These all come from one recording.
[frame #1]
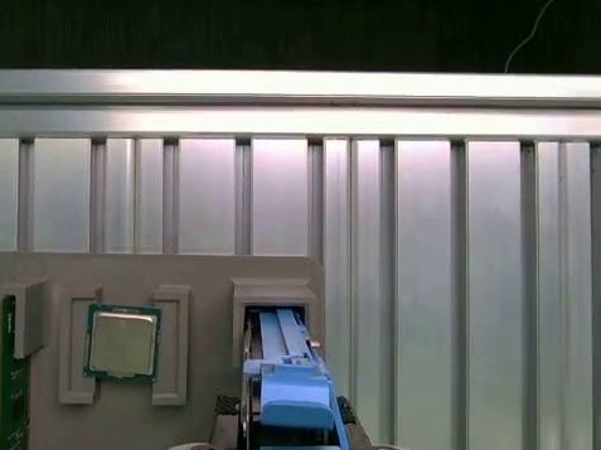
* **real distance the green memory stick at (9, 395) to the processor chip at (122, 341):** 60 millimeters.
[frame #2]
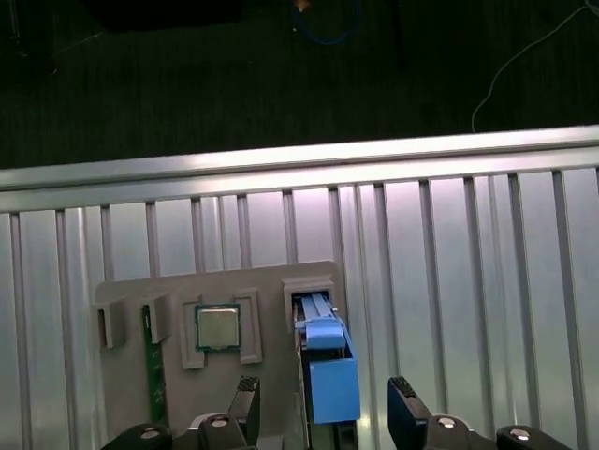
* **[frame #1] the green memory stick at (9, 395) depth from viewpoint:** 242 millimeters.
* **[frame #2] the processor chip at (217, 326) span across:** 34 millimeters.
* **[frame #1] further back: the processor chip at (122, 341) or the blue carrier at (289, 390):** The processor chip.
